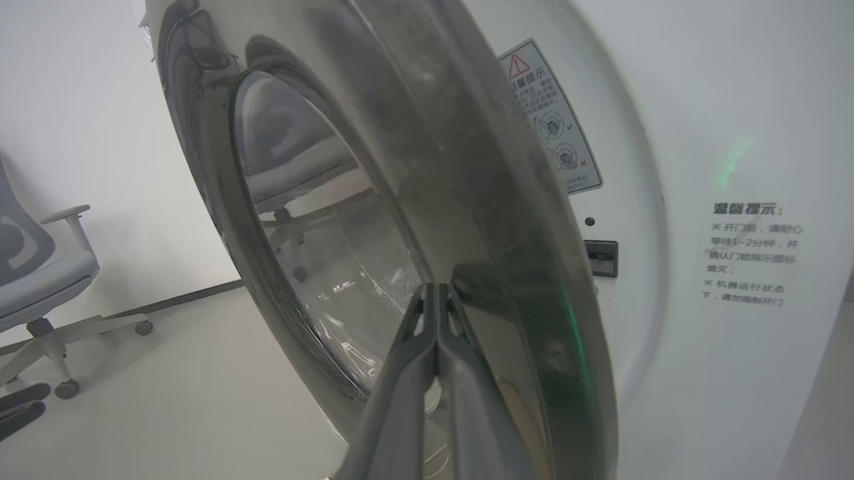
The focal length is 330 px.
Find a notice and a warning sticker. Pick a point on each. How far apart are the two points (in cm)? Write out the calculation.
Notice: pixel (748, 209), depth ≈ 12.7 cm
Warning sticker: pixel (550, 119), depth ≈ 17.0 cm
Offset in the image plane ≈ 8.5 cm
Depth offset = 17.0 - 12.7 = 4.3 cm
Straight-line distance = √(offset in the image plane² + depth offset²) = √(8.5² + 4.3²) = 9.5 cm
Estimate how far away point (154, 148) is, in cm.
131.3
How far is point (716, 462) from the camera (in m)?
0.188
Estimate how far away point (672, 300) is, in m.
0.161
